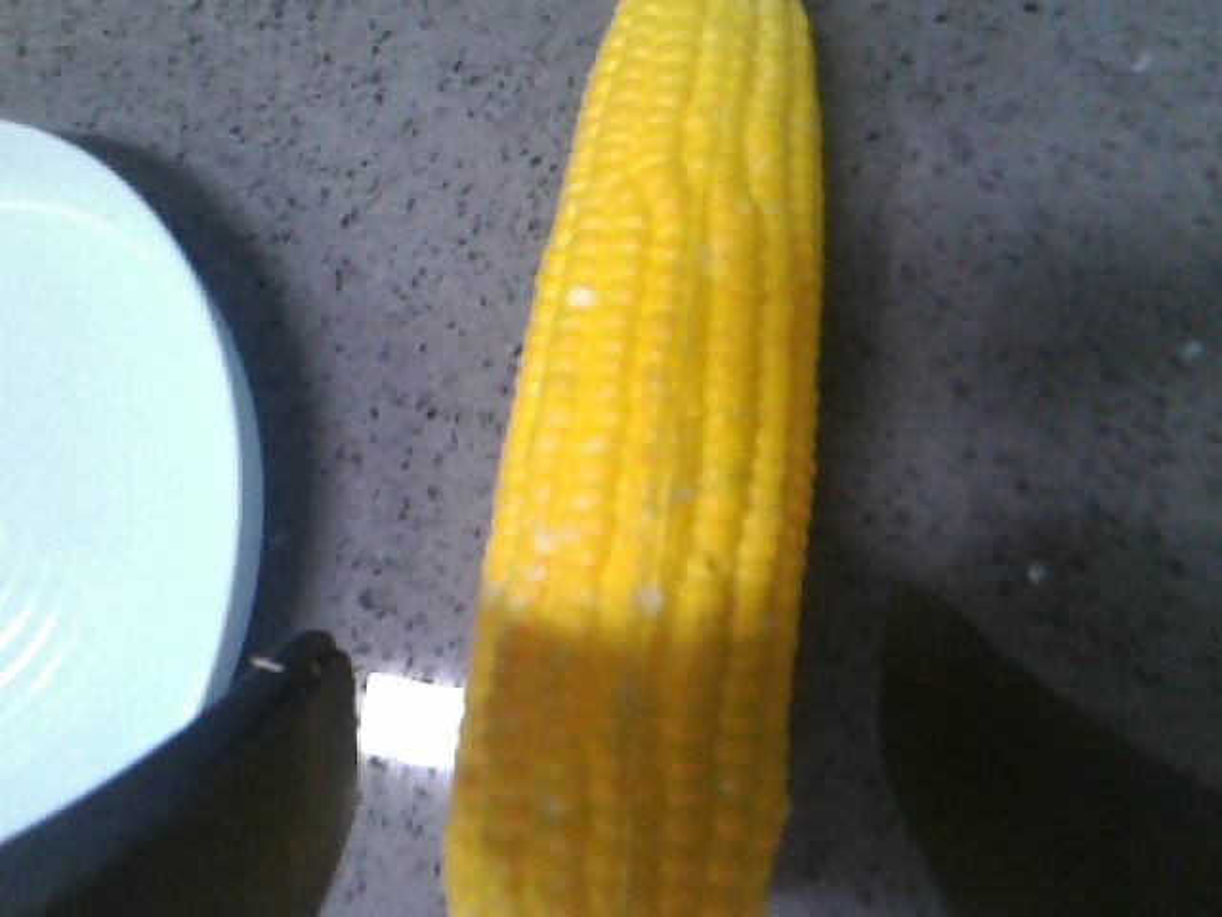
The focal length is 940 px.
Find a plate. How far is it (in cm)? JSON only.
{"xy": [128, 444], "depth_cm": 20.6}
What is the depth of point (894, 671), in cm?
11.4
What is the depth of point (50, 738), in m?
0.200
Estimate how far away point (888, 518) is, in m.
0.165
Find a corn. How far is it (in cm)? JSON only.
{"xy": [621, 772], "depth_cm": 12.3}
